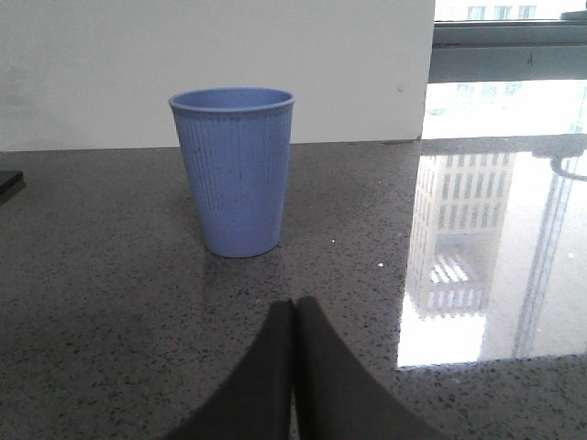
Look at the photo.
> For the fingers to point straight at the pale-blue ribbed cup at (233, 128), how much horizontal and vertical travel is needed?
1.4 inches to the left; 0.9 inches up
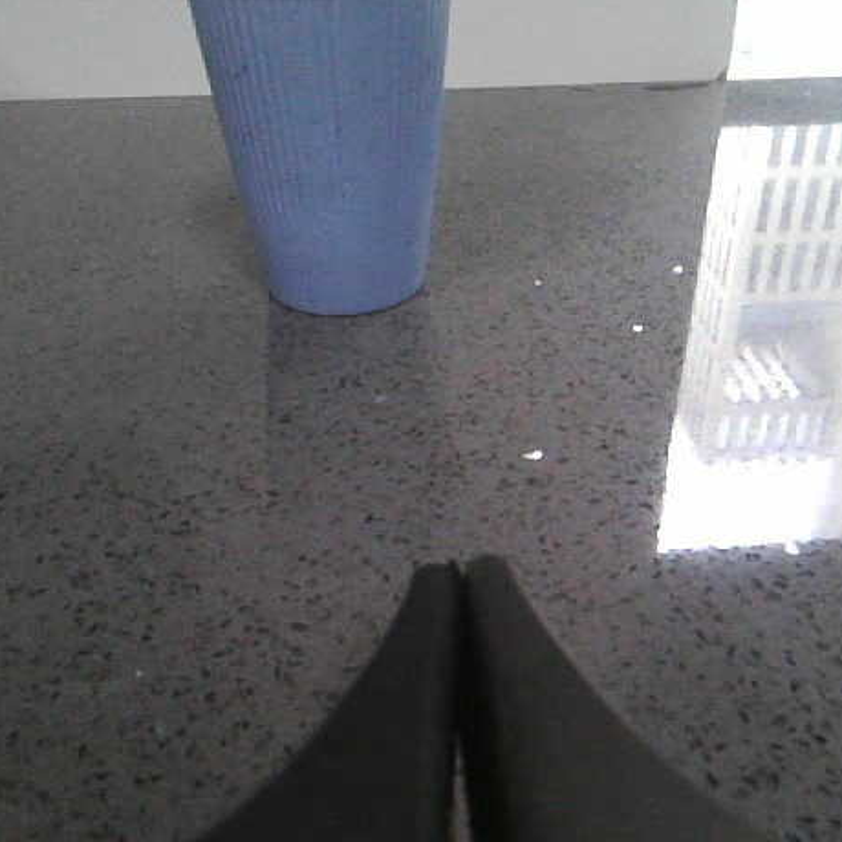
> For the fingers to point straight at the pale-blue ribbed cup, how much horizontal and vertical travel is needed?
1.5 inches to the left; 2.7 inches up
